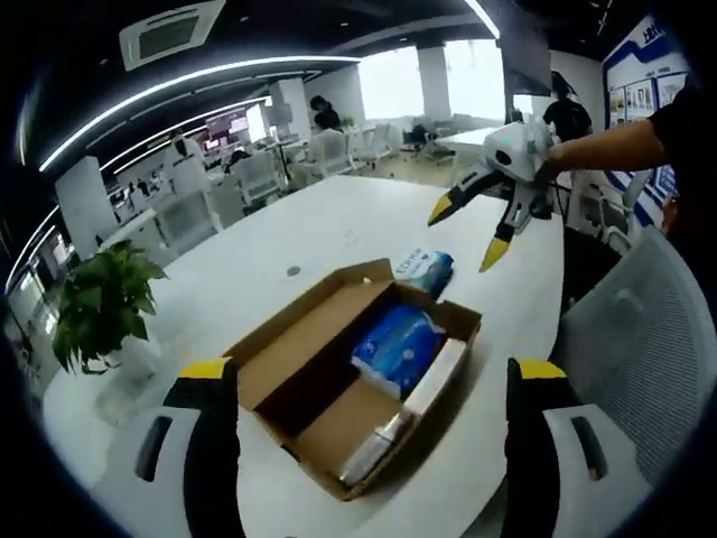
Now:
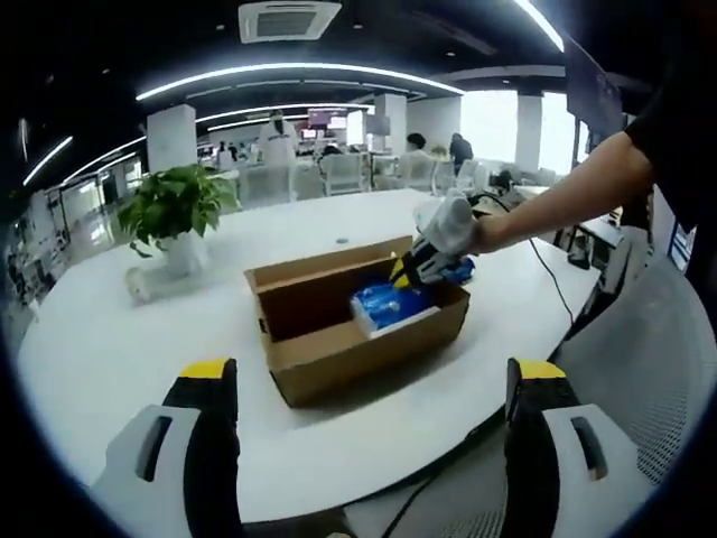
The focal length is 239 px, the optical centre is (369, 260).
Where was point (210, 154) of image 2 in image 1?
[122, 198]
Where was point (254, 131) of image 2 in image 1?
[158, 159]
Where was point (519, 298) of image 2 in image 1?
[506, 279]
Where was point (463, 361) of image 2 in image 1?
[488, 374]
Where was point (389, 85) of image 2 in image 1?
[282, 71]
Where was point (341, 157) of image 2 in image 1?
[250, 159]
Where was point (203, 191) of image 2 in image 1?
[125, 274]
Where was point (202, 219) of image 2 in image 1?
[136, 316]
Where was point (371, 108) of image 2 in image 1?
[268, 99]
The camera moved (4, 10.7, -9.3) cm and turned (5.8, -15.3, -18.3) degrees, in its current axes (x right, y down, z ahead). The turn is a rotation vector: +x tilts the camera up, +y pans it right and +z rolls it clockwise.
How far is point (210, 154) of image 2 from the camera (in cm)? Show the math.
Match in image 1: (122, 198)
Lens distortion: too large to triangulate
Estimated depth ≈ 524.3 cm
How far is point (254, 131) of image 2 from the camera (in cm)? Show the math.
Match in image 1: (158, 159)
Lens distortion: too large to triangulate
Estimated depth ≈ 560.4 cm
